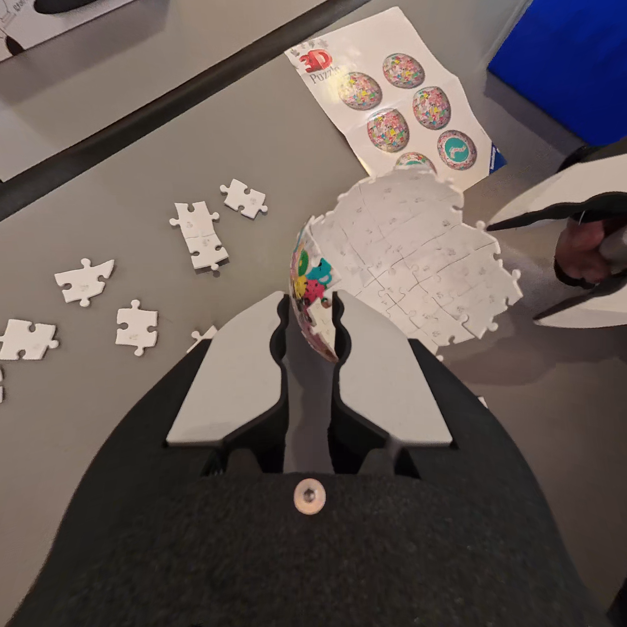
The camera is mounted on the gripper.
**Question:** What distance separates the blue bin @ column 570, row 68 from the camera? Reply in plain English.
**Answer:** Depth: 10.1 inches.

**Question:** What is the depth value of the instruction sheet @ column 400, row 102? Reply in plain English.
**Answer:** Depth: 10.4 inches.

**Question:** What's the camera's distance to the grey bench @ column 237, row 142? Reply in plain English.
**Answer:** It's 9.3 inches away.

**Question:** So how far is the grey bench @ column 237, row 142 from the blue bin @ column 570, row 68? Reply in plain English.
**Answer:** Around 13.0 inches, point to point.

**Question:** does the camera sit more than 5.7 inches from the spot at column 417, row 337
(yes/no)
**Answer:** Yes.

